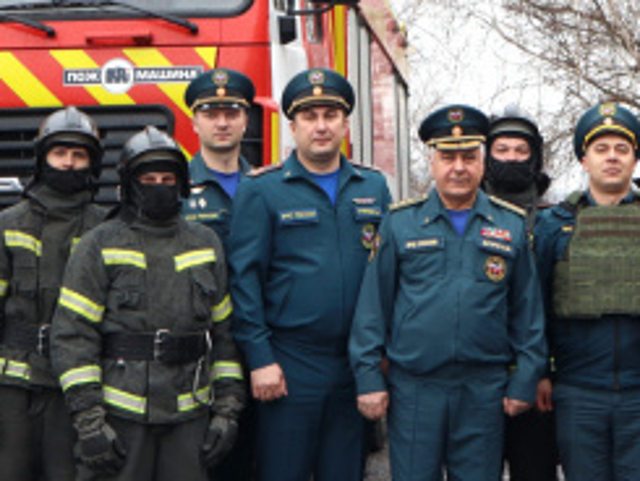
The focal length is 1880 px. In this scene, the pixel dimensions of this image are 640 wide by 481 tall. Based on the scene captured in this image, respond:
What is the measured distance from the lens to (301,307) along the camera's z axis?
252 inches

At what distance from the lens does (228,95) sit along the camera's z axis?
6.86 m

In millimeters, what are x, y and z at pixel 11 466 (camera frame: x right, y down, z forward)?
(-1012, 746, 6352)

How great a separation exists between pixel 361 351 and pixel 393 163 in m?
7.03

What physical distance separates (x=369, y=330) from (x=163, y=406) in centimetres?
71

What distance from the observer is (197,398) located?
6.20m

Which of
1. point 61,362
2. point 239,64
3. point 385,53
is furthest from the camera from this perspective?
point 385,53

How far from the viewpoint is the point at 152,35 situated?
7.68 meters

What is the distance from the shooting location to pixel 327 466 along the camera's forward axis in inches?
254

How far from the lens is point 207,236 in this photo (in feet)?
20.6

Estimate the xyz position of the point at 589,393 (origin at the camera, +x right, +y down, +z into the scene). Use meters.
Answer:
(0.90, 0.52, 6.27)

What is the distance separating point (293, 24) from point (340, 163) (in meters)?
1.57

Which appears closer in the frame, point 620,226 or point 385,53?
point 620,226

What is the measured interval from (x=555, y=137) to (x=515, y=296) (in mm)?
21265

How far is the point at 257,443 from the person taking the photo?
659 centimetres

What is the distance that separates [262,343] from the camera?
6.33 metres

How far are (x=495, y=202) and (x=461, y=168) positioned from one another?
18 cm

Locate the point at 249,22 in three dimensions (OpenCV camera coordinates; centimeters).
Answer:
(-29, -89, 774)

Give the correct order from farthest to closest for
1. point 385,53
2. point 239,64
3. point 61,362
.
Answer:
point 385,53
point 239,64
point 61,362

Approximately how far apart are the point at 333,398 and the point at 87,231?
1.00 m

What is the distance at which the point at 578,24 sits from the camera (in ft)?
85.3

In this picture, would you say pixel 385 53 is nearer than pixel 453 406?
No

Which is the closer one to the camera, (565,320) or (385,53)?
(565,320)
